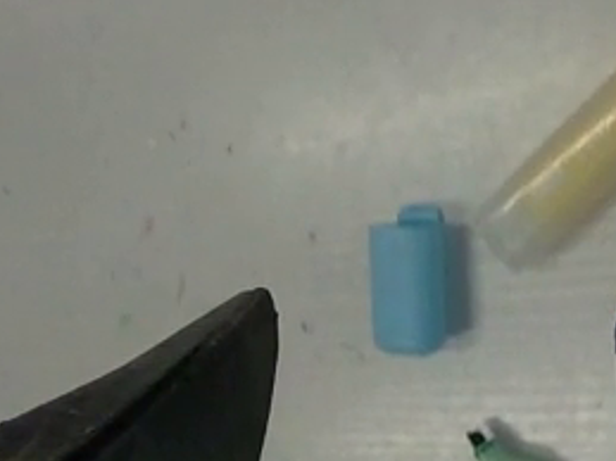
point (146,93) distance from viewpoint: 358 mm
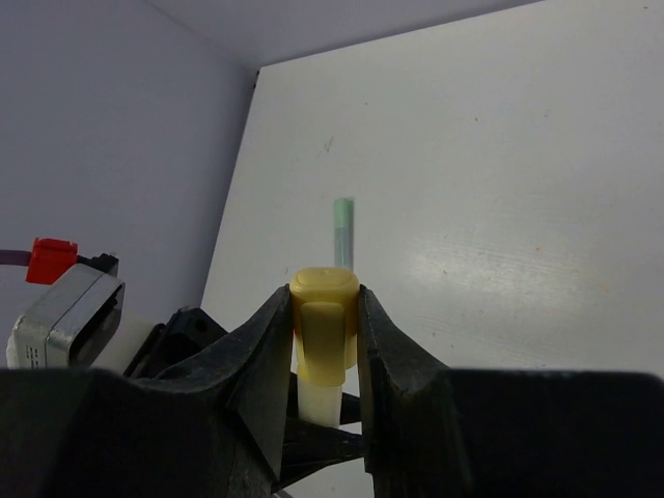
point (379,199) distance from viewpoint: 577 mm
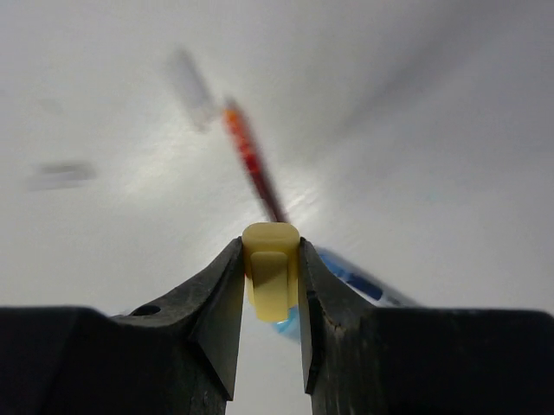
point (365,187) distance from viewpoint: 212 mm
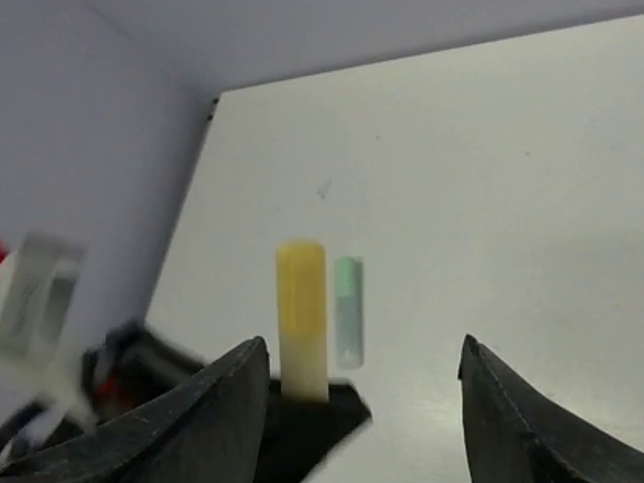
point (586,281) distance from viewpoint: 511 mm
